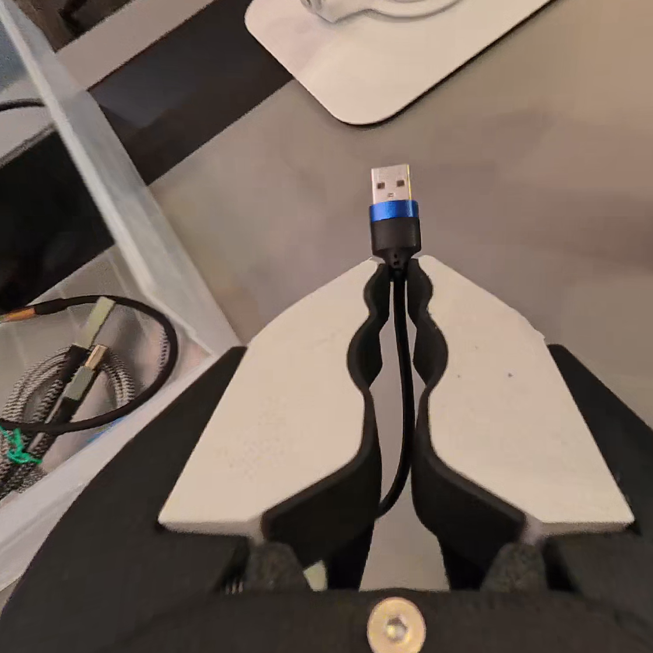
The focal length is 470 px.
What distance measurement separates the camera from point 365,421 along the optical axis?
3.08 inches

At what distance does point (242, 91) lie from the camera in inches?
12.91

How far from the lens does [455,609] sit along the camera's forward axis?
5.1 centimetres

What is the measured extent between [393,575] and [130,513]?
0.161m

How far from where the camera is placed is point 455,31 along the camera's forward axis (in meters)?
0.281

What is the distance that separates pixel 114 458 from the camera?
0.079m

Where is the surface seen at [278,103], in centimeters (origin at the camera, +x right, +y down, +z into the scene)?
(-2.9, -15.0, 31.4)

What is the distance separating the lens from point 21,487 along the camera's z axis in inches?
10.49

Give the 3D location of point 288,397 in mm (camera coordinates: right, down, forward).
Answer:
(-6, 12, 85)

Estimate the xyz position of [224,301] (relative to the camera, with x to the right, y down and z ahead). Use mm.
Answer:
(-53, -16, 274)

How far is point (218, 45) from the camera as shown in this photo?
35.2 centimetres

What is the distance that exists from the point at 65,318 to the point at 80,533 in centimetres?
26.3

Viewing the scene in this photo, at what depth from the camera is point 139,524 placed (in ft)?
0.226

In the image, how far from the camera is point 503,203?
0.237 m
